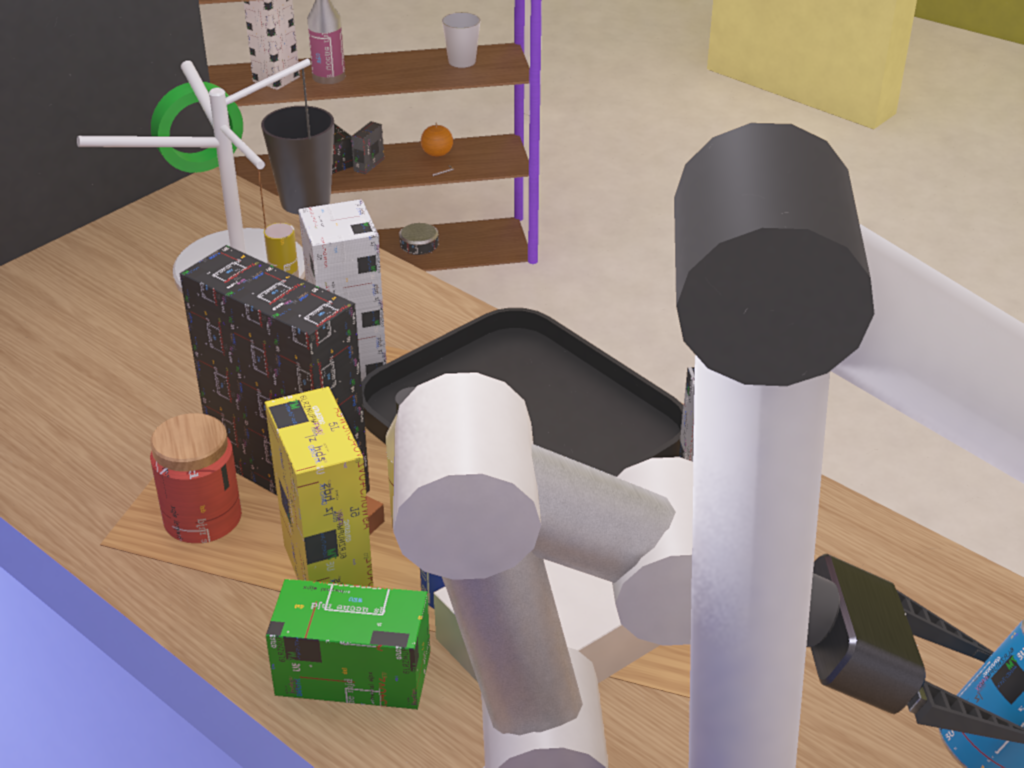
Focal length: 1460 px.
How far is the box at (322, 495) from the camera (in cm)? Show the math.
Physical span: about 16.5 cm
Edges: (308, 392), (334, 582)
Apparent span = sqrt((334 - 308)^2 + (582 - 392)^2) = 192 px
Distance = focal length * physical span / apparent span = 1460 * 16.5 / 192 = 125.5 cm
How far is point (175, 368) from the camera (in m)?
1.575
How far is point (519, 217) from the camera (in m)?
3.291
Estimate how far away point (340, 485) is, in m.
1.205
